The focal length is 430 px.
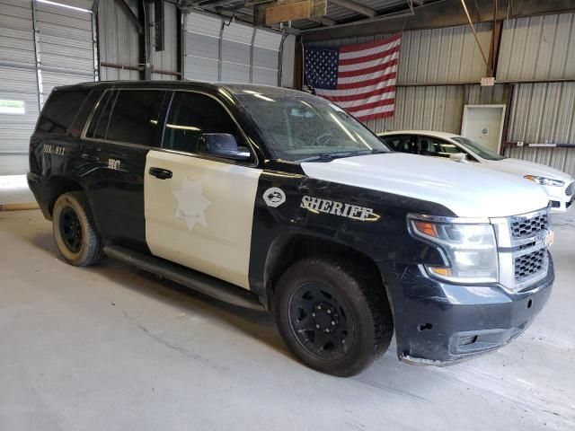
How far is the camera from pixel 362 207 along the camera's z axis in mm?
2338

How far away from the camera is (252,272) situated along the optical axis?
9.42 ft

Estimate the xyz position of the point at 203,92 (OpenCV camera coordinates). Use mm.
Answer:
(-628, -917, 3246)

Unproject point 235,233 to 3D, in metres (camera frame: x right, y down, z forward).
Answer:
(-0.35, 0.12, 2.91)

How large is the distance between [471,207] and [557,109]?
36.8ft

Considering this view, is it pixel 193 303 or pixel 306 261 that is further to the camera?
pixel 193 303

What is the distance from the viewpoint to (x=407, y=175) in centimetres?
247

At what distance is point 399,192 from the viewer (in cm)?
229

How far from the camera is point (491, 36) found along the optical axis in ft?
38.8

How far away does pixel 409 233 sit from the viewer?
220 cm

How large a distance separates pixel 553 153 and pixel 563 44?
8.97ft

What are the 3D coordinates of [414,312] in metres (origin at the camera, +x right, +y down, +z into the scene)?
(0.65, 0.50, 2.23)

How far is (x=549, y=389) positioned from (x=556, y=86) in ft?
35.8

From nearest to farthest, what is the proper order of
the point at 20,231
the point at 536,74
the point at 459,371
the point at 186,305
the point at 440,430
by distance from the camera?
the point at 440,430 < the point at 459,371 < the point at 186,305 < the point at 20,231 < the point at 536,74

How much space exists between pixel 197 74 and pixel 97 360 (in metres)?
11.7

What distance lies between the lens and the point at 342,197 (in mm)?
2404

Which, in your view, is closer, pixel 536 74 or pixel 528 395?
pixel 528 395

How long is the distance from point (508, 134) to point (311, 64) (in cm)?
690

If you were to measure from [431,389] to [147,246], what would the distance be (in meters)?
2.40

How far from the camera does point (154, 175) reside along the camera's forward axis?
3.35 m

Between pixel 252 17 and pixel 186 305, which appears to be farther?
pixel 252 17

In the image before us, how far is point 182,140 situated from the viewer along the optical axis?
330cm

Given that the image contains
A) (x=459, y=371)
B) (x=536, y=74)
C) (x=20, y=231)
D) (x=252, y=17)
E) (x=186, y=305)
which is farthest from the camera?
(x=252, y=17)
